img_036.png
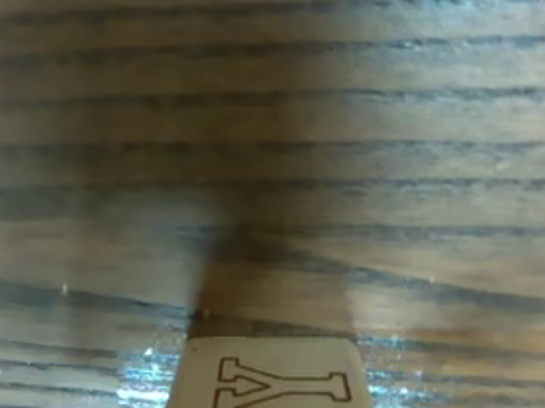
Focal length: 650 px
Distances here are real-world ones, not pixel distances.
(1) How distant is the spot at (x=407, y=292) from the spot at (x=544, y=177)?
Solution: 29 mm.
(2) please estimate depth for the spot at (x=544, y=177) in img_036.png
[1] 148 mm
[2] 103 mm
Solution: 2
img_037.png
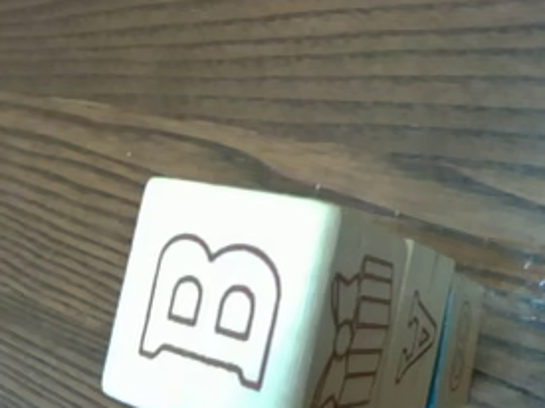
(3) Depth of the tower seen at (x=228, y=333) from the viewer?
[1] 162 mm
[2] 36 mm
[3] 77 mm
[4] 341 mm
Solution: 3
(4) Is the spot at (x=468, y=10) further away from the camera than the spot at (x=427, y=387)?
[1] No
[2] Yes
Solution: 2
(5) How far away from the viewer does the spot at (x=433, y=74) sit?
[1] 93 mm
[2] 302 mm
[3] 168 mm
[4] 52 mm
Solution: 3
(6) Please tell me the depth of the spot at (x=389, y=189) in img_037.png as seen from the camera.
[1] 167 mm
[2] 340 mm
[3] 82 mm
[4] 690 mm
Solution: 1
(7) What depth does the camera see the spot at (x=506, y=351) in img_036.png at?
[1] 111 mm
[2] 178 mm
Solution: 1
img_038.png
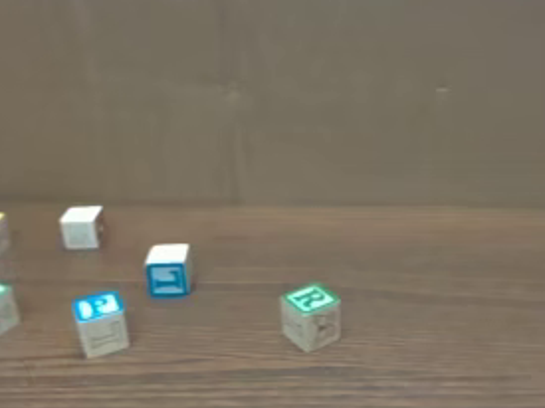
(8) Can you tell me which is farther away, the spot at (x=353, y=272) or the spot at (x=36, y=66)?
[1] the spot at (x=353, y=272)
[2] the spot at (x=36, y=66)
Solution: 2
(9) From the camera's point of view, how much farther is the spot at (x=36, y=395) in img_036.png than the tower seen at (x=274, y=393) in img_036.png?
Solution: 20 mm.
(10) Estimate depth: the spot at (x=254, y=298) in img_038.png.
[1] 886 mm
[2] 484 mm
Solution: 2
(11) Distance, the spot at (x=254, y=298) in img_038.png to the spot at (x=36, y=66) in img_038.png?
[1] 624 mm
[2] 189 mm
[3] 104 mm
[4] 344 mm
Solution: 4
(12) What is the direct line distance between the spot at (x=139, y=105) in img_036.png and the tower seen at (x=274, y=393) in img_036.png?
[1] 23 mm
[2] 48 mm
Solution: 2
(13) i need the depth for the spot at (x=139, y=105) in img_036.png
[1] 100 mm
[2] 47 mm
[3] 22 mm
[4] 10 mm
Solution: 1
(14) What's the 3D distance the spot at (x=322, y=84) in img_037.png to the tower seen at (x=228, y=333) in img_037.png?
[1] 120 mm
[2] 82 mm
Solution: 1
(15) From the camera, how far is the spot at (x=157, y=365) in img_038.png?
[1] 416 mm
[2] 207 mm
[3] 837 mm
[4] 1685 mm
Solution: 1
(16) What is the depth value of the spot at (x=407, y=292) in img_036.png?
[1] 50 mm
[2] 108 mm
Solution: 2
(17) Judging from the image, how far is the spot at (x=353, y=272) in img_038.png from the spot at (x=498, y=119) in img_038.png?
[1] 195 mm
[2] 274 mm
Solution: 1
